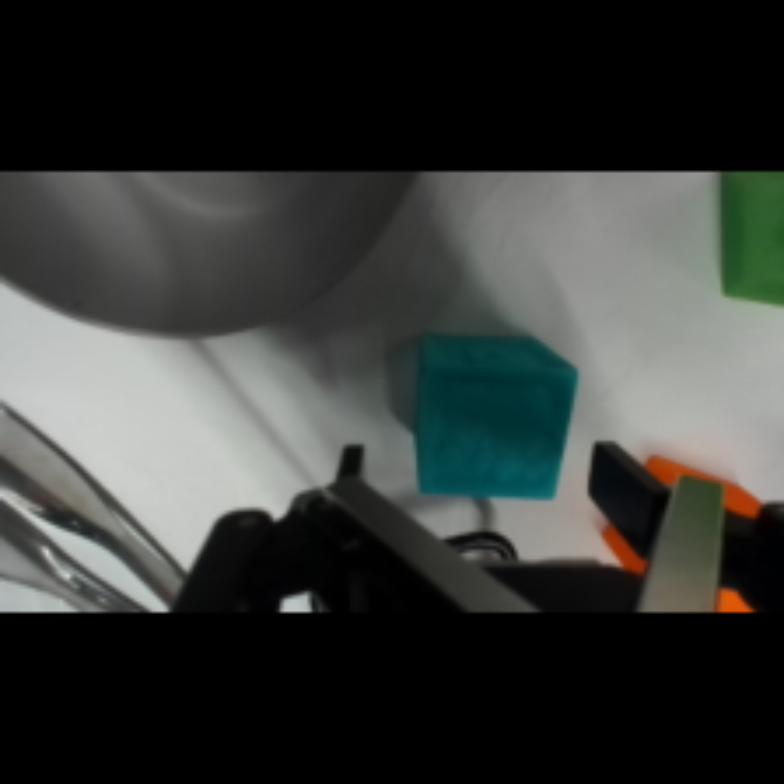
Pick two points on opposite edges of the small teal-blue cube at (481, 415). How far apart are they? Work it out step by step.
Physical size ≈ 5.7 cm
Edges: (417, 412), (567, 420)
Apparent size = √((567 - 417)² + (420 - 412)²) = 150 px
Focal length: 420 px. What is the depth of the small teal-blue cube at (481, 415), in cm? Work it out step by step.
Depth = focal length × physical size / apparent size = 420 × 5.7 / 150 = 16.0 cm
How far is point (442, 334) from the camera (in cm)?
20.3
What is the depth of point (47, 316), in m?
0.200
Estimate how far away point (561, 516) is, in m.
0.237
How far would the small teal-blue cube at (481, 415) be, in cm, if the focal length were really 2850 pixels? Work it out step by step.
Depth = focal length × physical size / apparent size = 2850 × 5.7 / 150 = 108.3 cm
